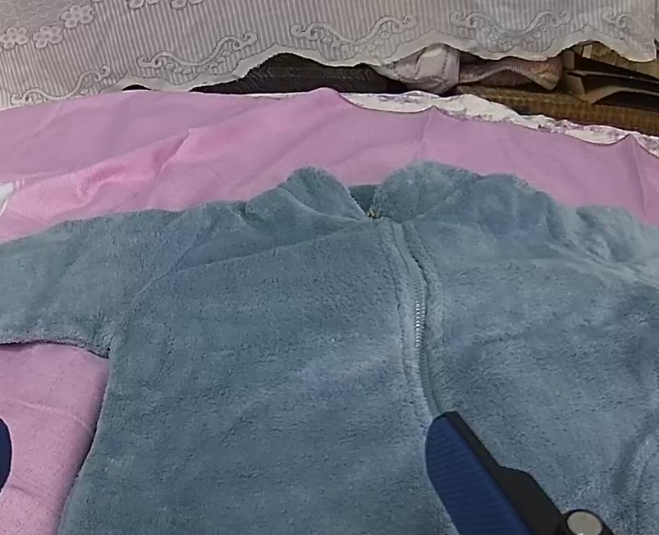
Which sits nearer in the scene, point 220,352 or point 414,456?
point 414,456

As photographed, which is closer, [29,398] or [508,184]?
[29,398]

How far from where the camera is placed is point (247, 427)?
0.741 ft

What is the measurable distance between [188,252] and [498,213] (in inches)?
9.21

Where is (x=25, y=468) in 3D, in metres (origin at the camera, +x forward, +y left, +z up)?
(0.189, 0.136, -0.095)

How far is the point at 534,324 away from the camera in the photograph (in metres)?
0.282

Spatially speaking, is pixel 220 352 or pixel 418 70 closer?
pixel 220 352

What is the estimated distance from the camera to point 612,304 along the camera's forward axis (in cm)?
29.2

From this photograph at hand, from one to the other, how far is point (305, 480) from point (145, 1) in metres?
0.669

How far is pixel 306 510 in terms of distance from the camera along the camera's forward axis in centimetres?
19.2

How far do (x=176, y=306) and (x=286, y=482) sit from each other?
12.1cm

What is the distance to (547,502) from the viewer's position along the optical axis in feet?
0.259

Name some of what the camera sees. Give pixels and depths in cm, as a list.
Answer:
- jacket (346, 396): 24.3 cm

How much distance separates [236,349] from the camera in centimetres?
25.8

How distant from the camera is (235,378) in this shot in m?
0.246

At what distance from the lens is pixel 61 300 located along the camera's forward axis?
0.890 ft

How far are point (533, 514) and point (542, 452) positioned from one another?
0.160 meters

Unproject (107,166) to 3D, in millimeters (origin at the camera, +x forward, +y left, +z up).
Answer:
(424, 200, 95)
